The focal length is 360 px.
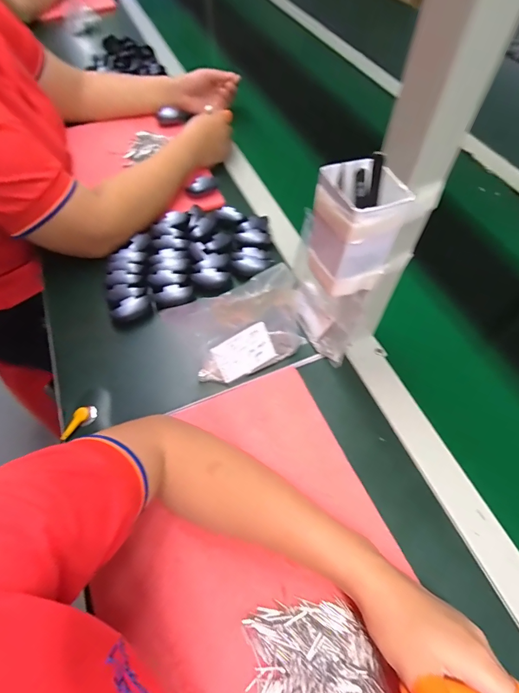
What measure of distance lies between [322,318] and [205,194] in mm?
327

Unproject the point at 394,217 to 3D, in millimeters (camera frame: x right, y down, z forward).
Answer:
(105, -100, 279)

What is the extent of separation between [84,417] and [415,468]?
1.218 feet

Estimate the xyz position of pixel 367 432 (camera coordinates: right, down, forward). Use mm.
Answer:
(124, 99, 413)

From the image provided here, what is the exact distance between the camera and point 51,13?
42.41 inches

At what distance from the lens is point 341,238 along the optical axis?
29.1 centimetres

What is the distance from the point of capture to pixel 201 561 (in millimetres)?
342

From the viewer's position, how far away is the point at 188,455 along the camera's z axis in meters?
0.314

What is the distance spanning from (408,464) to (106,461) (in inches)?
11.89

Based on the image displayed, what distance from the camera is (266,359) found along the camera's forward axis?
44.0 cm

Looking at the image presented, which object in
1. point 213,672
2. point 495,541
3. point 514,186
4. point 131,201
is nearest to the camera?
point 213,672

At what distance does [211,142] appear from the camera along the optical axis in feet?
2.048

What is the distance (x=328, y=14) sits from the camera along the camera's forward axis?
1557 mm

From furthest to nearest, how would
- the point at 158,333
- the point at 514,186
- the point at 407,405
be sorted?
1. the point at 514,186
2. the point at 158,333
3. the point at 407,405

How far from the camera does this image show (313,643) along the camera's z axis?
0.983 feet

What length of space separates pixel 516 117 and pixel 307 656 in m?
1.013

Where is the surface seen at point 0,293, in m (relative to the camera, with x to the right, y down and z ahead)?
(-0.418, -0.086, 0.580)

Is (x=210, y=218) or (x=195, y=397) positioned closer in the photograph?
(x=195, y=397)

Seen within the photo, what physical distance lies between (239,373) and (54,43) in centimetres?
134.5

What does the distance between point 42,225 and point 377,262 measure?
0.418 metres

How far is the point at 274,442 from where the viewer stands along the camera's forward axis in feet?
1.258

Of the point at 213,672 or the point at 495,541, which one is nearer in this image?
the point at 213,672

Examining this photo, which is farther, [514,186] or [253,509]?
[514,186]
